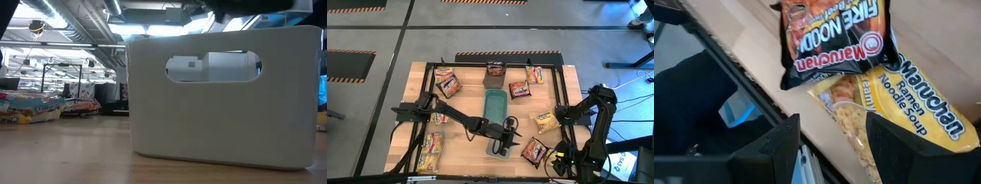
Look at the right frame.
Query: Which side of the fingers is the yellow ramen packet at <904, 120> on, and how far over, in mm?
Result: That's 68 millimeters to the right.
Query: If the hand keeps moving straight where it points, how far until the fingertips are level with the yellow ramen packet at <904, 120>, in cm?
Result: That'd be 3.4 centimeters.
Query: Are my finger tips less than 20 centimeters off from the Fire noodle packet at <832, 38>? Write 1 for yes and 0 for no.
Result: 1
